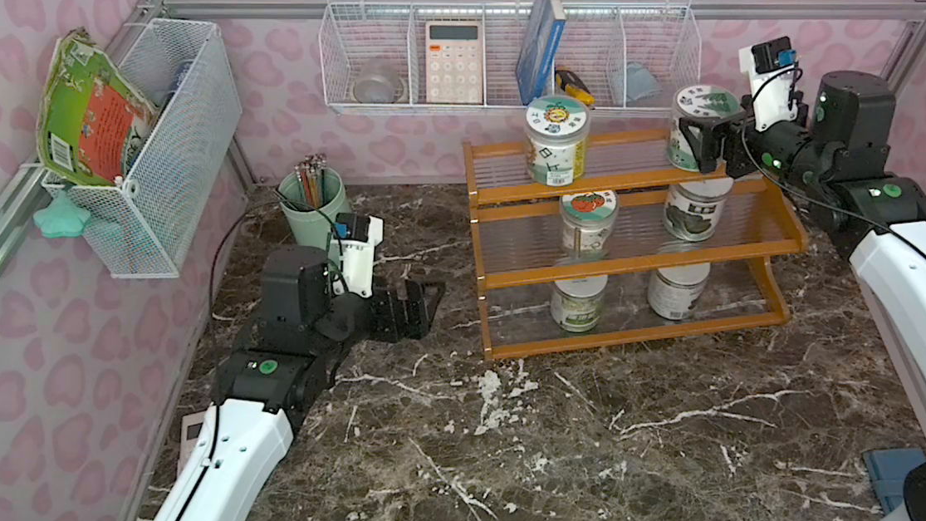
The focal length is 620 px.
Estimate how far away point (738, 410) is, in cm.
93.1
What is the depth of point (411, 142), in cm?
120.8
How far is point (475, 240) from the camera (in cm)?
90.7
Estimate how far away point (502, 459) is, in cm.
88.7
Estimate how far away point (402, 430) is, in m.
0.915
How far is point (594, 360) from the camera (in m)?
0.980
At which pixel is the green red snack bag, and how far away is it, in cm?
(93, 124), 75.1 cm
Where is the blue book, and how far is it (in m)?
(545, 32), 0.873 m
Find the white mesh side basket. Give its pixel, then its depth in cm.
(142, 223), 73.8 cm
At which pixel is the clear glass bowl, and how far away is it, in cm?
(375, 88), 97.2 cm
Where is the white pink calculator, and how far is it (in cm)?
(456, 71), 96.1 cm
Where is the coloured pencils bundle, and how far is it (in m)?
(311, 169), 1.008 m
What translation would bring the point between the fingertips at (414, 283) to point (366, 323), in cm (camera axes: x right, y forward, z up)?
-3.4, -10.9, -3.4
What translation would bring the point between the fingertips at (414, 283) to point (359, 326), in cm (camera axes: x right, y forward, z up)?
-4.0, -12.0, -3.6
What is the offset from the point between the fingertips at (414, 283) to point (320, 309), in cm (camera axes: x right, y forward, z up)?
-6.3, -18.0, -1.0
